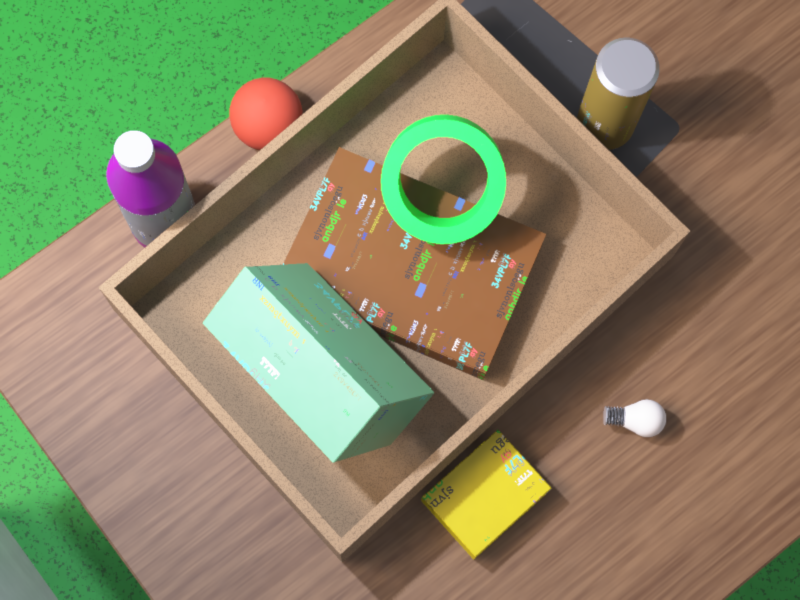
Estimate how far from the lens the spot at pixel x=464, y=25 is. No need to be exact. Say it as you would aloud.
one hundred thirty-three centimetres
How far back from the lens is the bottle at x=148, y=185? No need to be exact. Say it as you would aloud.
one hundred twenty centimetres
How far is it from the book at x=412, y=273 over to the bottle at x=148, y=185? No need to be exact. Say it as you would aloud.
twenty-five centimetres
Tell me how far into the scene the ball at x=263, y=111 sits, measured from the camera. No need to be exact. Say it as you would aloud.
one hundred thirty-one centimetres
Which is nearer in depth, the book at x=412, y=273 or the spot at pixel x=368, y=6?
the book at x=412, y=273
